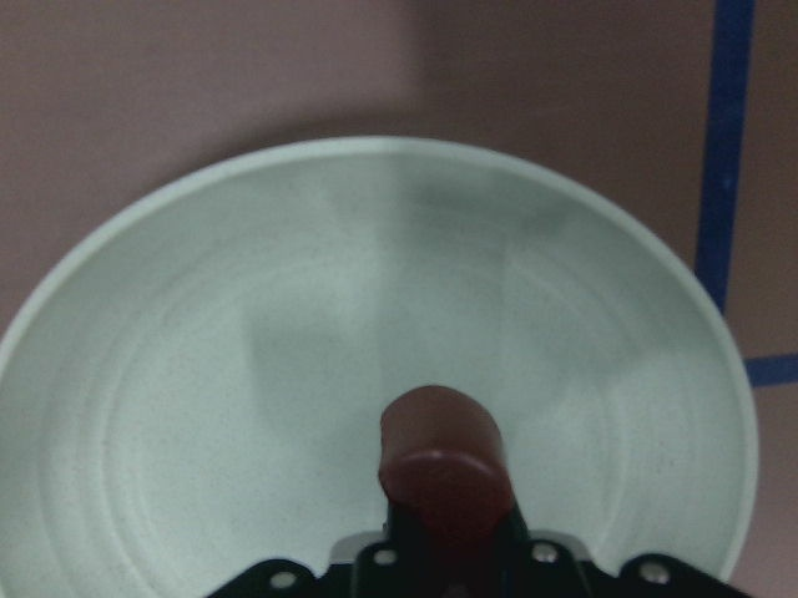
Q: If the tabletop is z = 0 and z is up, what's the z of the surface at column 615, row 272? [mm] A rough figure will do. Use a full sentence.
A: Measured up from the tabletop, the surface at column 615, row 272 is at 17 millimeters.
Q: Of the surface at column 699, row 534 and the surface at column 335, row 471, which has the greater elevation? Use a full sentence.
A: Of the surface at column 699, row 534 and the surface at column 335, row 471, the surface at column 699, row 534 is higher.
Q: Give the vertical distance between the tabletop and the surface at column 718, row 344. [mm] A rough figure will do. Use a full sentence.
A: Relative to the tabletop, the height of the surface at column 718, row 344 is 26 millimeters.
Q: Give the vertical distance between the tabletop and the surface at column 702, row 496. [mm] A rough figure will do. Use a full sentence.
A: The surface at column 702, row 496 is 19 millimeters above the tabletop.
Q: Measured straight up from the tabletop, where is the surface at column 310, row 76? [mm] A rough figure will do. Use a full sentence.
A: Measured up from the tabletop, the surface at column 310, row 76 is at 0 millimeters.
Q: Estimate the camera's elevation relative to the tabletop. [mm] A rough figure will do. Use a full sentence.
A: The lens's height over the tabletop is 147 millimeters.
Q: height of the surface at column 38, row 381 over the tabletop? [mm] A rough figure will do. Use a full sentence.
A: The surface at column 38, row 381 is 20 millimeters above the tabletop.
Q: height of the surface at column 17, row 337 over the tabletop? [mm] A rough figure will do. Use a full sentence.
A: The surface at column 17, row 337 is 27 millimeters above the tabletop.
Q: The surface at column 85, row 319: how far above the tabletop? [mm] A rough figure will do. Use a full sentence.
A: Relative to the tabletop, the height of the surface at column 85, row 319 is 18 millimeters.
